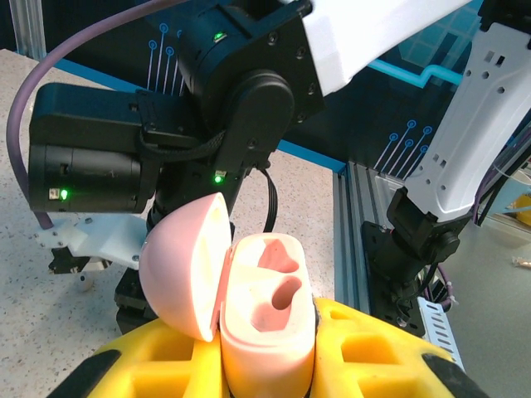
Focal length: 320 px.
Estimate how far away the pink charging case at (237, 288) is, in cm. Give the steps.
Actual span: about 4.5 cm
Opposite edges: (168, 215), (312, 367)
Apparent span = sqrt((312 - 168)^2 + (367 - 215)^2) = 209 px
Distance = focal length * actual span / apparent span = 320 * 4.5 / 209 = 6.9 cm
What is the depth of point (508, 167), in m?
0.656
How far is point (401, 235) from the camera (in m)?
0.422
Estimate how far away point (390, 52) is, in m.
0.598
